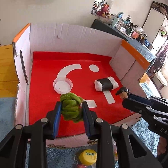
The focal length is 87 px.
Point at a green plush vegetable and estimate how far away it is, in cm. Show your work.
Location: (70, 107)
Endpoints: (71, 120), (71, 92)
Span in the image = 120 - 92 = 28 px
Physical span: about 3.7 cm
Depth = focal length * physical span / span in the image = 87 * 3.7 / 28 = 11.5 cm
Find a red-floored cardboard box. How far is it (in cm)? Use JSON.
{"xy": [46, 63], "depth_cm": 22.0}
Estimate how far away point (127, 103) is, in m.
0.125
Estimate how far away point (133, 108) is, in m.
0.113
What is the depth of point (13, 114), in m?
0.125
